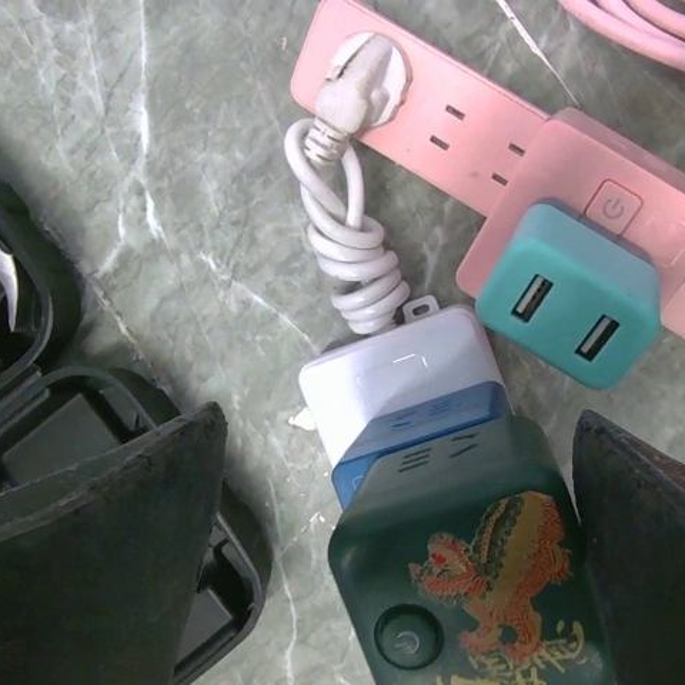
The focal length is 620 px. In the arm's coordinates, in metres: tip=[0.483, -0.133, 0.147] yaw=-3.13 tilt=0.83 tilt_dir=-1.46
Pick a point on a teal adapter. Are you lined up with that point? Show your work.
Teal adapter: at (570, 294)
Going straight down, the gripper lands at: (434, 374)
Error right in the picture ≈ 0.039 m
Error up in the picture ≈ 0.030 m
Picture right, in the arm's axes = (cos(yaw), sin(yaw)) = (cos(-3.13), sin(-3.13)) = (-1.000, -0.012)
Picture up, in the arm's axes = (-sin(yaw), cos(yaw)) = (0.012, -1.000)
Move = error right × picture right + error up × picture up = 0.039 × (-1.000, -0.012) + 0.030 × (0.012, -1.000) = (-0.039, -0.030) m
Goal = tip + move = (0.483, -0.133) + (-0.039, -0.030) = (0.444, -0.163) m
Length of the move = √((-0.039)² + (-0.030)²) = 0.049 m
Lined up (within 0.02 m)? 0.049 ≥ 0.02, so no
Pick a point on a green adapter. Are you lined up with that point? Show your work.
Green adapter: at (461, 571)
Going straight down, the gripper lands at: (434, 374)
Error right in the picture ≈ 0.017 m
Error up in the picture ≈ -0.030 m
Picture right, in the arm's axes = (cos(yaw), sin(yaw)) = (cos(-3.13), sin(-3.13)) = (-1.000, -0.012)
Picture up, in the arm's axes = (-sin(yaw), cos(yaw)) = (0.012, -1.000)
Move = error right × picture right + error up × picture up = 0.017 × (-1.000, -0.012) + (-0.030) × (0.012, -1.000) = (-0.017, 0.030) m
Goal = tip + move = (0.483, -0.133) + (-0.017, 0.030) = (0.466, -0.103) m
Length of the move = √((-0.017)² + 0.030²) = 0.034 m
Lined up (within 0.02 m)? 0.034 ≥ 0.02, so no
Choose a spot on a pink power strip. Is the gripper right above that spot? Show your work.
Pink power strip: at (448, 120)
Going straight down, the gripper lands at: (434, 374)
Error right in the picture ≈ 0.004 m
Error up in the picture ≈ 0.097 m
Picture right, in the arm's axes = (cos(yaw), sin(yaw)) = (cos(-3.13), sin(-3.13)) = (-1.000, -0.012)
Picture up, in the arm's axes = (-sin(yaw), cos(yaw)) = (0.012, -1.000)
Move = error right × picture right + error up × picture up = 0.004 × (-1.000, -0.012) + 0.097 × (0.012, -1.000) = (-0.003, -0.097) m
Goal = tip + move = (0.483, -0.133) + (-0.003, -0.097) = (0.480, -0.230) m
Length of the move = √((-0.003)² + (-0.097)²) = 0.097 m
Lined up (within 0.02 m)? 0.097 ≥ 0.02, so no
